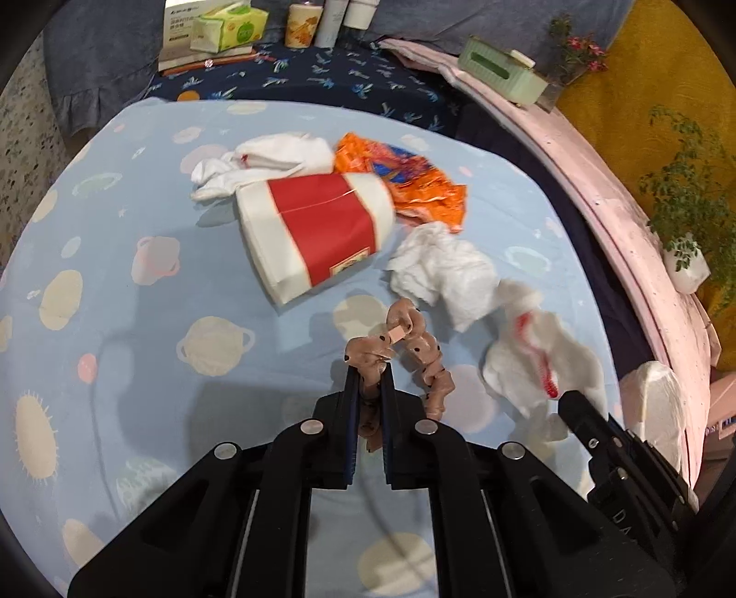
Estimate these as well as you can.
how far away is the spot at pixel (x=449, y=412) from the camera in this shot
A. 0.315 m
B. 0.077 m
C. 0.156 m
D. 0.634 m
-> C
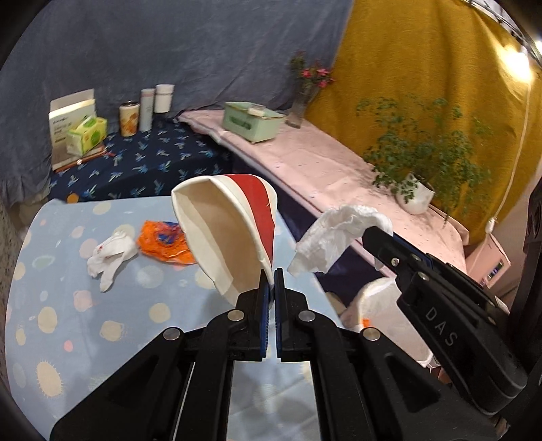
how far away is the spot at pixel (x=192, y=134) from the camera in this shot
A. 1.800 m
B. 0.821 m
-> B
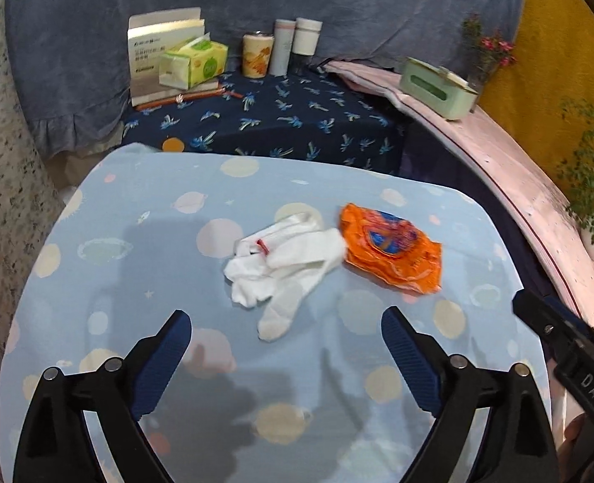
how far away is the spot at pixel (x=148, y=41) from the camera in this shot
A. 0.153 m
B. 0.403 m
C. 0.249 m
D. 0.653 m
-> B
